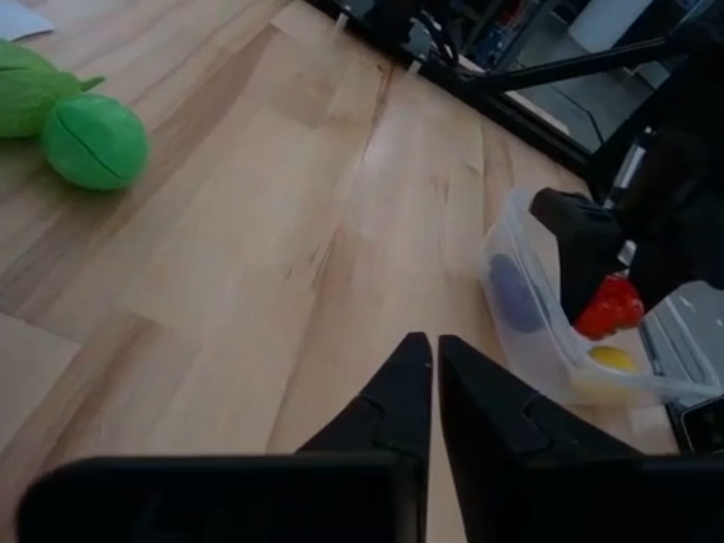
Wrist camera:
Prompt: the camera and the point at (325, 165) less than 70 cm apart? Reply YES or NO.
Response: YES

Prompt: the point at (109, 180) or the point at (415, 147) nearer to camera
Response: point at (109, 180)

Prompt: Depth-wise, which is further back, the point at (328, 157) or the point at (329, 284)?
Response: point at (328, 157)

Prompt: please estimate depth for the point at (230, 190)
Answer in centimetres. Just the number.
Response: 33.0

Prompt: Compute the depth of the point at (567, 309) in camera coordinates. Answer in centimetres. Just the number.
Response: 36.3

